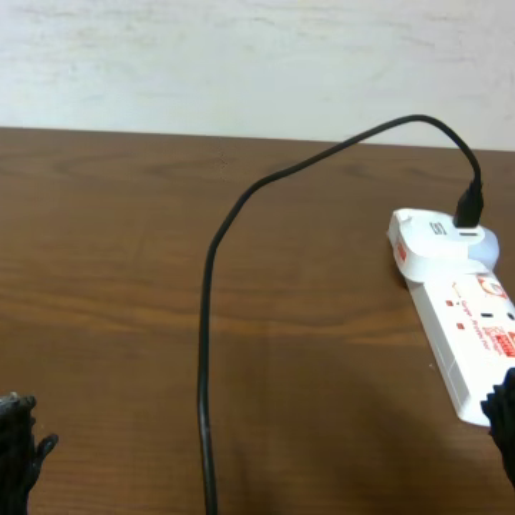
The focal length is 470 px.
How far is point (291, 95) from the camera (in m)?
0.566
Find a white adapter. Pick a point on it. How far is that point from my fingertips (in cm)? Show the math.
Where the fingertips would meet: pixel (246, 426), depth ≈ 9.5 cm
White adapter: pixel (478, 334), depth ≈ 28.4 cm
Ahead = object depth - fingertip depth = 28.4 - 9.5 = 18.9 cm
Right of the fingertips ≈ 14.2 cm
Down from the fingertips ≈ 1.3 cm
Distance = sqrt(ahead^2 + right^2 + down^2) = sqrt(18.9^2 + 14.2^2 + 1.3^2) = 23.7 cm
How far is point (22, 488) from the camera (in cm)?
8.9
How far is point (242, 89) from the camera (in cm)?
56.4
